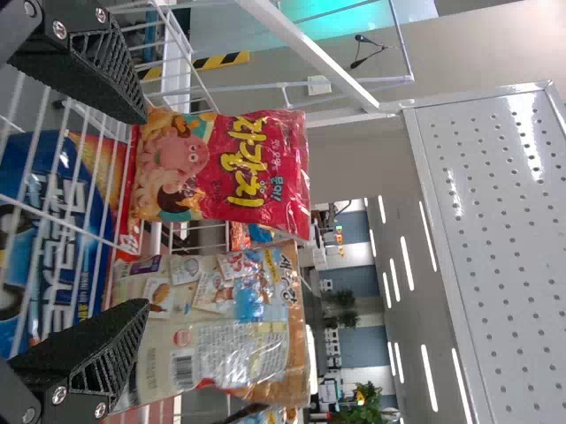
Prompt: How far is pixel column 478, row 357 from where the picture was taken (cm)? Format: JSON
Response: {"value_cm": 34.4}

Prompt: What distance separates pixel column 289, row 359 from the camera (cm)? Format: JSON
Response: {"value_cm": 33.2}

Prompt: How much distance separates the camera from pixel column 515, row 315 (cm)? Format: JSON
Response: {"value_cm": 35.1}

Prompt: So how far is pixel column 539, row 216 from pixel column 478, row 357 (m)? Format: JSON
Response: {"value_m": 0.169}

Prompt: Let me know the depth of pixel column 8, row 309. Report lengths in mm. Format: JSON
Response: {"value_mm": 322}

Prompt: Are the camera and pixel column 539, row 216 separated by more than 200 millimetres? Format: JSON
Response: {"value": true}

